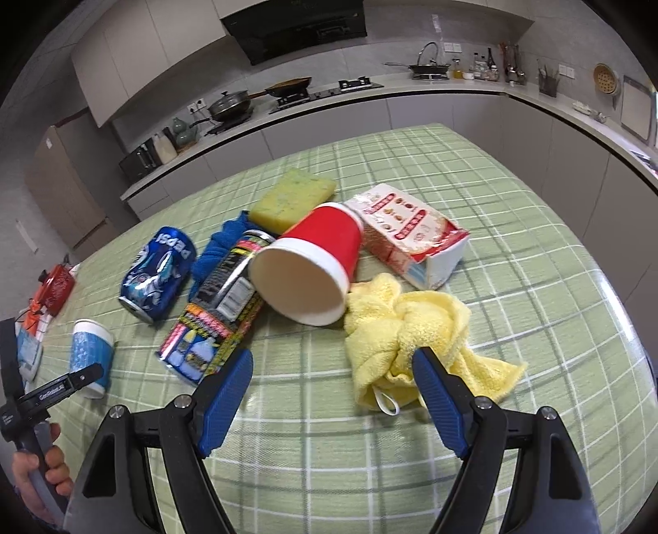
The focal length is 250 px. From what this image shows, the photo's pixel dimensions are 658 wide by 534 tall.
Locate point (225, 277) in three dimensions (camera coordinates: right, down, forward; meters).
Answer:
(-0.078, -0.004, 0.176)

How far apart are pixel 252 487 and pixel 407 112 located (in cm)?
170.3

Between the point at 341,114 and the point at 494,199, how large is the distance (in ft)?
4.449

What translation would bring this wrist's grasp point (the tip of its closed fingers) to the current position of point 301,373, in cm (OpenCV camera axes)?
(-2.2, 2.6, 3.8)

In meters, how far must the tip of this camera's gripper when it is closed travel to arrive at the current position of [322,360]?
0.045

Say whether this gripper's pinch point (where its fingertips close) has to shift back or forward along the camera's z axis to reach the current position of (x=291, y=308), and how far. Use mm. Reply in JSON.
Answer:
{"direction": "forward", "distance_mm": 54}

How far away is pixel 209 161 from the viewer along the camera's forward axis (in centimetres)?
140.6

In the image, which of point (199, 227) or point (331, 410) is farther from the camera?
point (199, 227)

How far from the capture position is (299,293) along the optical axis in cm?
16.8

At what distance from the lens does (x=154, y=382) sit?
189 mm

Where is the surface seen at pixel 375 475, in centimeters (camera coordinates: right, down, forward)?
(2.5, 11.0, 11.2)

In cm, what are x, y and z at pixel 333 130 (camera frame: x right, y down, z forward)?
(1.4, -92.1, 132.0)

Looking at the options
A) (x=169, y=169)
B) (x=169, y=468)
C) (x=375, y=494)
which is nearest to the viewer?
(x=169, y=468)

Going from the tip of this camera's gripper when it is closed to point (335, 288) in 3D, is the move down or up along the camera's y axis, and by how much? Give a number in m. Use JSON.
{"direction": "up", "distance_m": 0.033}

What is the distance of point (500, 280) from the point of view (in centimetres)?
17.0

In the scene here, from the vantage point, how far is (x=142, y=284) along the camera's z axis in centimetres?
21.0

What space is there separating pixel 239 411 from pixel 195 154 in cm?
176.4

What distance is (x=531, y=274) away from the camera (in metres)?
0.164

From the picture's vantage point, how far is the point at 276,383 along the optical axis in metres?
0.167

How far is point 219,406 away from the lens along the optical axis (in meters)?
0.075

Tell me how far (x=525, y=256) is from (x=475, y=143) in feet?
5.735

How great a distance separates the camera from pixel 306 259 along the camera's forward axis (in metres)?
0.144

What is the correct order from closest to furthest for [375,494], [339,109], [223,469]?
[375,494], [223,469], [339,109]

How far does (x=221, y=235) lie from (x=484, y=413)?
25.2 centimetres

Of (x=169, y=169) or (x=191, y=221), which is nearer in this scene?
(x=191, y=221)

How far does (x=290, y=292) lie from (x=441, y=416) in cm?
12.4

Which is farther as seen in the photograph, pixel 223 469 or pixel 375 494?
pixel 223 469
